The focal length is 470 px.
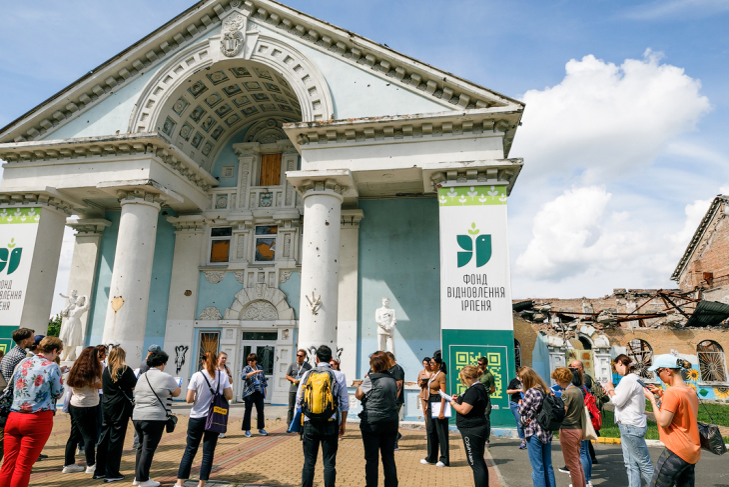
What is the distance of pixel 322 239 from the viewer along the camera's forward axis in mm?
15203

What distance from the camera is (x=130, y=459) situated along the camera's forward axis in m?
8.43

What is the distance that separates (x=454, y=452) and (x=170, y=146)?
1434 centimetres

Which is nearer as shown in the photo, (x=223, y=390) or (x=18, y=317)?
(x=223, y=390)

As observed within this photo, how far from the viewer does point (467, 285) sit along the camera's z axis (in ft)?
46.4

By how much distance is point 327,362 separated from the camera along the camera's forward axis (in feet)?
22.0

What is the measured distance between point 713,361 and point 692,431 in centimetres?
2430

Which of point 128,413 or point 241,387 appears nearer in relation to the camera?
point 128,413

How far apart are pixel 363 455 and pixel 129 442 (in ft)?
16.6

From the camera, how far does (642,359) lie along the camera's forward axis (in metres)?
24.9

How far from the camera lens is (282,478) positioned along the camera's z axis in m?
7.46

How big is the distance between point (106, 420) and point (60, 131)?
51.9 feet

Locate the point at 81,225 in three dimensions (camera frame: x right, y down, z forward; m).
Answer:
(-12.24, -0.78, 19.80)

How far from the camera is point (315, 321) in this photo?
1451 cm

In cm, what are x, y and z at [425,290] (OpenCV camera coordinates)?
(221, 171, 1703)

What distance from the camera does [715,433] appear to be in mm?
4891

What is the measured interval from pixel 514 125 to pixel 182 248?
14.0 metres

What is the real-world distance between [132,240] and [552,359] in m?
16.9

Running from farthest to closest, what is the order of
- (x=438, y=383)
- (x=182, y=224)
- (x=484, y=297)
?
1. (x=182, y=224)
2. (x=484, y=297)
3. (x=438, y=383)

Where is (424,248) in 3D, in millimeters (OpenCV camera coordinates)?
(2222, 189, 17453)

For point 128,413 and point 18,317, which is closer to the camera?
point 128,413

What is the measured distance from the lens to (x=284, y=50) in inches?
691

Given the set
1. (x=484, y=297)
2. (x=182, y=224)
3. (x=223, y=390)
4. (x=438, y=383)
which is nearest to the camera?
(x=223, y=390)
